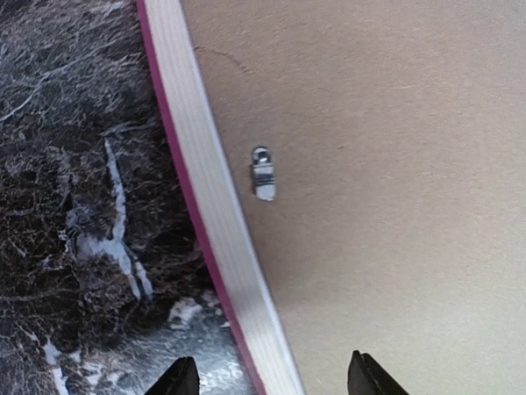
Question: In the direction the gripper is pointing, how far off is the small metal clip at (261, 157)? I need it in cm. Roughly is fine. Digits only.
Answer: 7

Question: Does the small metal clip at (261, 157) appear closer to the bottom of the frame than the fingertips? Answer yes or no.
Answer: no

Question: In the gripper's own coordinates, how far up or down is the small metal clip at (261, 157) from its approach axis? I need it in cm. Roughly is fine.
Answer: up by 6

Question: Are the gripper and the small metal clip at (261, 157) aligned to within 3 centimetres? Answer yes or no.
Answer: no

